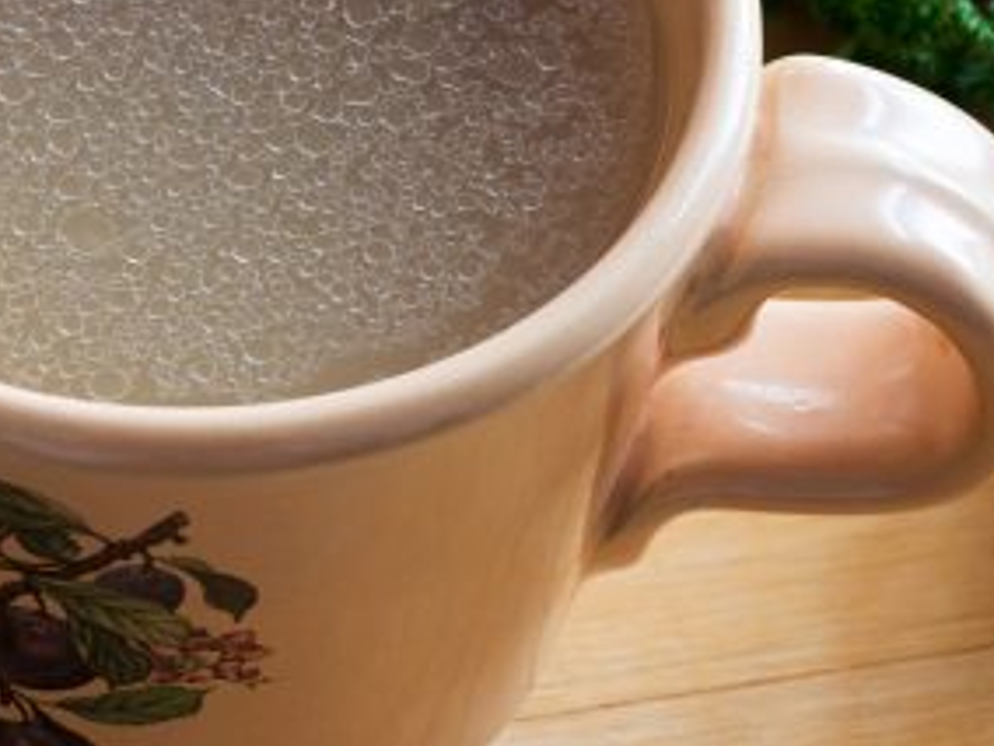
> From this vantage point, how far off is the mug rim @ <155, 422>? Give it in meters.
0.297 meters
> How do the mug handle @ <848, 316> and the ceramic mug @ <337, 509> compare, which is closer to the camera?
the ceramic mug
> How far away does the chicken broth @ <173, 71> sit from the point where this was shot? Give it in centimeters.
33.4 centimeters
